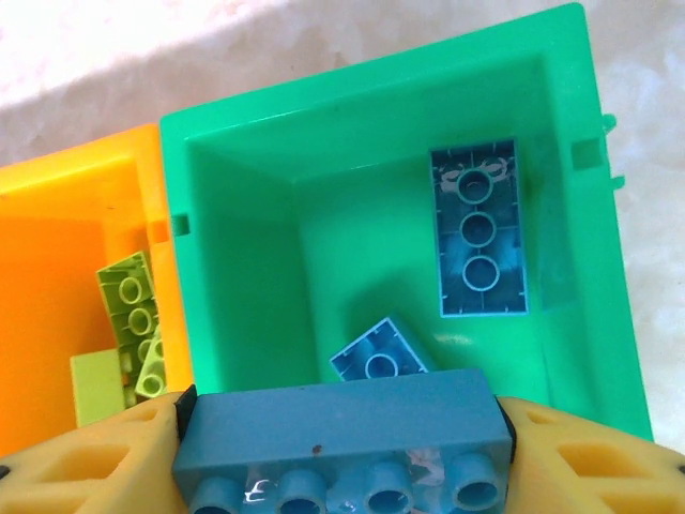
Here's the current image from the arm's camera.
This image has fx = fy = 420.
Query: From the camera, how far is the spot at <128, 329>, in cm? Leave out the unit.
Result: 21.0
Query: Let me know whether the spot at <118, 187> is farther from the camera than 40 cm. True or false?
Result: false
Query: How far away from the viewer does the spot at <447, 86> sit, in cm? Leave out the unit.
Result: 11.0
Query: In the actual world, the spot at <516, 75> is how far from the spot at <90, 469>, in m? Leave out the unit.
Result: 0.124
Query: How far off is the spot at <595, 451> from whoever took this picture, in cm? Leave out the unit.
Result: 6.8
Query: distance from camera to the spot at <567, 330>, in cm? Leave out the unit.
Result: 11.9
